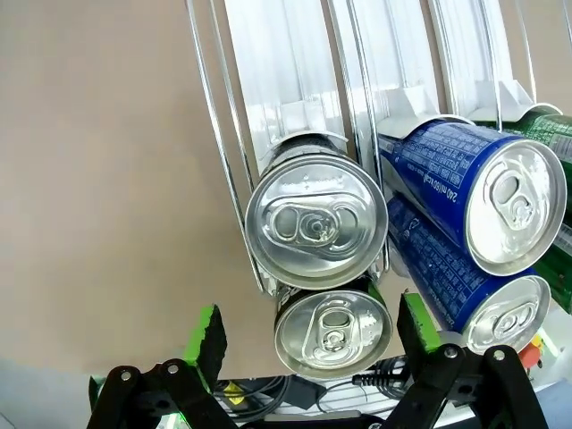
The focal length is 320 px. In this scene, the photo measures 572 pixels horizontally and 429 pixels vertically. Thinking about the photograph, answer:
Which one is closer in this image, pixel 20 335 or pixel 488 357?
pixel 488 357

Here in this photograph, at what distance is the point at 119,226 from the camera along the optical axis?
25.3 centimetres

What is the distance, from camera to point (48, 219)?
0.825 feet

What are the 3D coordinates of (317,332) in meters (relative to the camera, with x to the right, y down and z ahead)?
(0.014, 0.049, 0.132)

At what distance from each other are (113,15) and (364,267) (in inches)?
9.87

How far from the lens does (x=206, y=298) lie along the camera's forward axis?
0.28 metres

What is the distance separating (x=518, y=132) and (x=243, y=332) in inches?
10.80

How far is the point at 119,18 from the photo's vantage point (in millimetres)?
193

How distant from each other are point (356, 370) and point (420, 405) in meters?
0.07

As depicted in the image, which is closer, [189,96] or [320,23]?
[320,23]

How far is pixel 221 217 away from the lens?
0.25 metres

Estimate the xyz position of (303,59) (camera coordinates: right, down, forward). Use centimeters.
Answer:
(1.2, -10.8, 20.2)

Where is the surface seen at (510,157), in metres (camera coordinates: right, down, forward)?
(0.078, -0.021, 0.092)

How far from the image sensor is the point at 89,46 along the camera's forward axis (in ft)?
0.65

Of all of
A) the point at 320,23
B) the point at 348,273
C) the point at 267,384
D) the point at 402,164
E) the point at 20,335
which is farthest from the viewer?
the point at 267,384

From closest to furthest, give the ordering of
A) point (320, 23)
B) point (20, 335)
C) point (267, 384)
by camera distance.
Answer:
point (320, 23), point (20, 335), point (267, 384)

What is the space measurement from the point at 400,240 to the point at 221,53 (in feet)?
0.56

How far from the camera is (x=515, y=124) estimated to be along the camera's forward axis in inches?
6.26

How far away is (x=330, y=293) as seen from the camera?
126 mm

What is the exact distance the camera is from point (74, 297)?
0.925ft

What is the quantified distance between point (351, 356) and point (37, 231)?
30.5 cm

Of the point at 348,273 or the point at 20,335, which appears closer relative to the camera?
the point at 348,273

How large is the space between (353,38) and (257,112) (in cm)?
8.5
